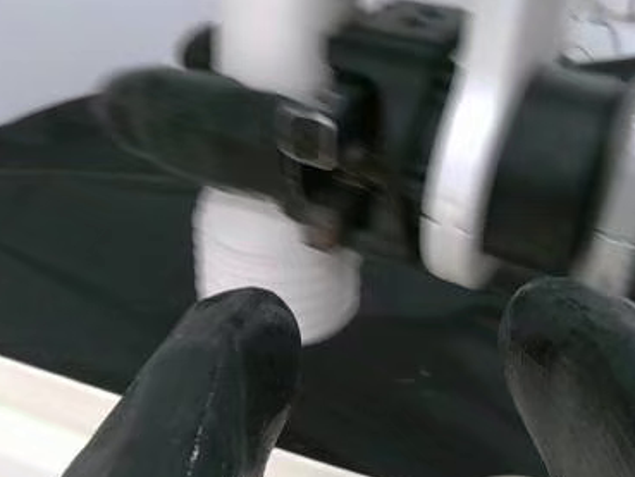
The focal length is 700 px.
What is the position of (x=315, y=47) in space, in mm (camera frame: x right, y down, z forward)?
(0, -45, 168)

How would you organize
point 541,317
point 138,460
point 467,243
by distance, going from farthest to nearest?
point 467,243 > point 541,317 > point 138,460

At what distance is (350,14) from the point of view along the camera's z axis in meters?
0.169

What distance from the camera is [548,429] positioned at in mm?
85

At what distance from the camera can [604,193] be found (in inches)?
5.36

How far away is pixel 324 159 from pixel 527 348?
7.7 cm

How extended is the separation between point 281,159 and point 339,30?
3.4cm

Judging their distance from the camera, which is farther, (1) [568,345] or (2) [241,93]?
(2) [241,93]

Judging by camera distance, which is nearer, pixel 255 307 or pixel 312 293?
pixel 255 307

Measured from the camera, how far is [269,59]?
0.170 m

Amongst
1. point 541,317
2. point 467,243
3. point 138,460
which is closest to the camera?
point 138,460

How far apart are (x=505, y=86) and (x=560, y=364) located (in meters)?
0.078

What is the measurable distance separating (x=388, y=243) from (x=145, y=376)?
10.2 centimetres

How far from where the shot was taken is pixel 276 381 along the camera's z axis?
0.292ft

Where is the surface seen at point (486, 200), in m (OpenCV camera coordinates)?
(0.035, -0.008, 0.146)

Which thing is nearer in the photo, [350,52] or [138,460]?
[138,460]

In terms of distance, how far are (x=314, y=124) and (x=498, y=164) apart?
0.040 meters

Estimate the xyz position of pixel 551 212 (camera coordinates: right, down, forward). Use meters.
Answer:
(0.047, -0.005, 0.141)

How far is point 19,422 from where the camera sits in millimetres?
291

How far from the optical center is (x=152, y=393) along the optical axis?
2.73 inches

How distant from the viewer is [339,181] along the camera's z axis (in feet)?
0.534

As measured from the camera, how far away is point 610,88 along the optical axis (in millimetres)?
143

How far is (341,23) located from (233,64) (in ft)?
0.096
